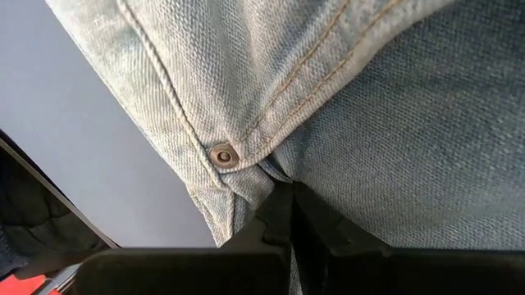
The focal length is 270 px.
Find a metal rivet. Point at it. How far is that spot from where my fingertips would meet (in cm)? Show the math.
Where the fingertips would meet: pixel (289, 193), depth ≈ 10.9 cm
Metal rivet: pixel (225, 156), depth ≈ 9.9 cm
Ahead = object depth − fingertip depth = 9.9 − 10.9 = -1.0 cm
Right of the fingertips ≈ -2.5 cm
Down from the fingertips ≈ -1.5 cm
Distance = √(ahead² + right² + down²) = √((-1.0)² + (-2.5)² + (-1.5)²) = 3.1 cm
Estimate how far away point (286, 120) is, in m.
0.09
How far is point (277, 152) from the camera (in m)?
0.10
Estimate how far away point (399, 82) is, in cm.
7.6
